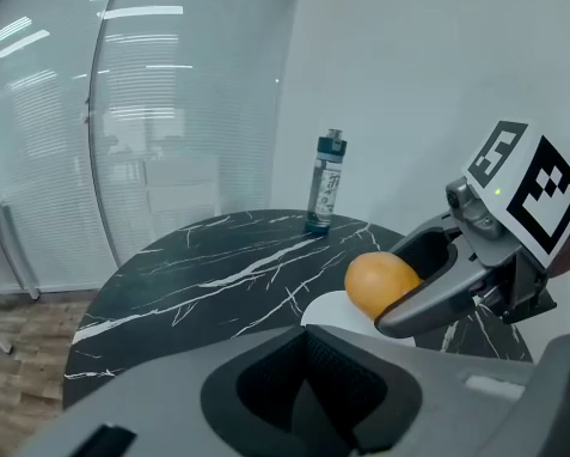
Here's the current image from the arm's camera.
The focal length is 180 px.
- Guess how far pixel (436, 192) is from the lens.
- 47.2 cm
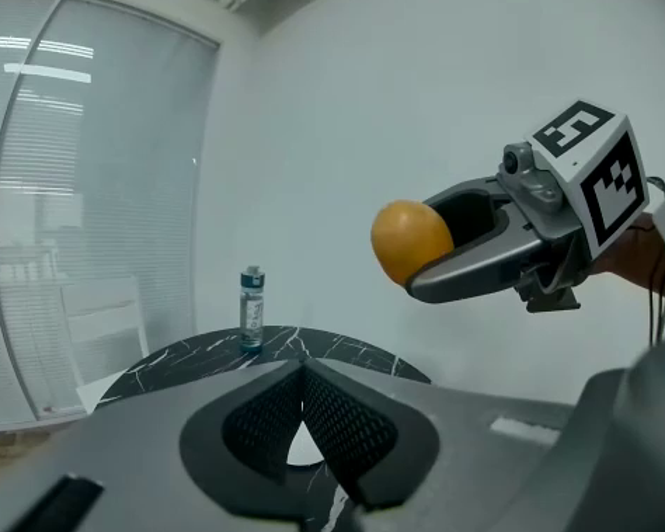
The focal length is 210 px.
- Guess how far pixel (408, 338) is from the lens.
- 74.4 cm
